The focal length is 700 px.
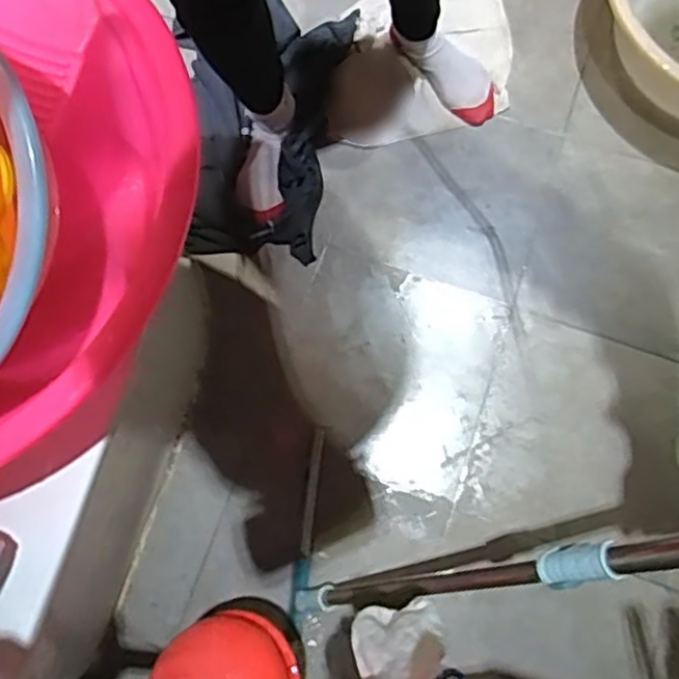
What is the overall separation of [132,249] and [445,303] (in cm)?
52.3

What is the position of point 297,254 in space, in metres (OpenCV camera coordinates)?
(-0.064, -0.135, 1.075)

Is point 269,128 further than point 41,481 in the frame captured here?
Yes

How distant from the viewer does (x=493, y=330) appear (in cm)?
103.5

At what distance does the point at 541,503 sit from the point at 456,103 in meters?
0.608

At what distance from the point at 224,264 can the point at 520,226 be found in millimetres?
459

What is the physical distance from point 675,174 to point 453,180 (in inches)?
13.44

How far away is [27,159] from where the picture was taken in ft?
1.556

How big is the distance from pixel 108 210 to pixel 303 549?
1.815ft

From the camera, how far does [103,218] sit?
2.225ft

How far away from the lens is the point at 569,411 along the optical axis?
1009mm

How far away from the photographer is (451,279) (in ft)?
3.452

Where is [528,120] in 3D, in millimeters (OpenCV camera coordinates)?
(306, -353, 1075)

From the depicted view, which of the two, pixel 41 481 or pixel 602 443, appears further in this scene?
pixel 602 443

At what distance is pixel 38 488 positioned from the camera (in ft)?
2.114

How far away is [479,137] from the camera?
1.078 metres

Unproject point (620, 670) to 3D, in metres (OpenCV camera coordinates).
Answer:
(0.359, 0.413, 0.950)

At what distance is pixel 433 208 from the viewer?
41.98 inches

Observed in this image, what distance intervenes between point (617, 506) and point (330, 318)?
18.74 inches

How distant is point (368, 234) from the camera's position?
107.6 centimetres

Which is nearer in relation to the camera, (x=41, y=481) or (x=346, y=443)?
(x=41, y=481)
